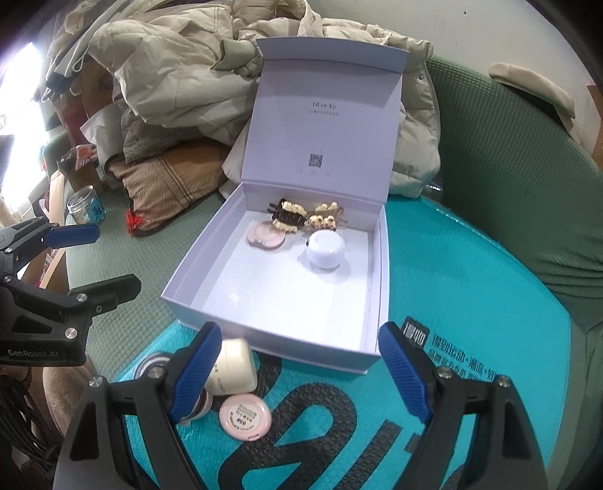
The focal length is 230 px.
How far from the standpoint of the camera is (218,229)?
292 millimetres

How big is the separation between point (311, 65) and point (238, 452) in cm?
49.6

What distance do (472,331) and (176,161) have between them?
54.7 centimetres

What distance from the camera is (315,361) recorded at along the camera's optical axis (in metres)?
0.213

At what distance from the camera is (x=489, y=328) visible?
24.0cm

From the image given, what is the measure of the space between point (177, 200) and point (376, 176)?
0.324 m

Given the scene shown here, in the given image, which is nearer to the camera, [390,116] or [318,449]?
[318,449]

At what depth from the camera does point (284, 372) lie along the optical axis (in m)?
0.217

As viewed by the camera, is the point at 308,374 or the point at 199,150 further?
the point at 199,150

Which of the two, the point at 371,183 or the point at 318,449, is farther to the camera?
the point at 371,183

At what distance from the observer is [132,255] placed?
0.309 m

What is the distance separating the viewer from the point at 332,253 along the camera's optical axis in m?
0.274

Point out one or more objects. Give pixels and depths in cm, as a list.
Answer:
- printed label (245, 417): 16.8 cm
- round pale-pink compact (265, 234): 32.0 cm
- rounded lid (323, 249): 27.6 cm

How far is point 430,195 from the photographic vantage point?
0.437 meters

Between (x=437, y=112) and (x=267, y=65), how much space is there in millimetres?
329

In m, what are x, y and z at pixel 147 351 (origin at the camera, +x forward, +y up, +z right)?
(0.215, -0.107, -0.178)

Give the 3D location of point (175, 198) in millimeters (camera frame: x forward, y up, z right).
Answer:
(350, 109, -213)

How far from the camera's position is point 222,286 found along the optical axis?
27.5cm
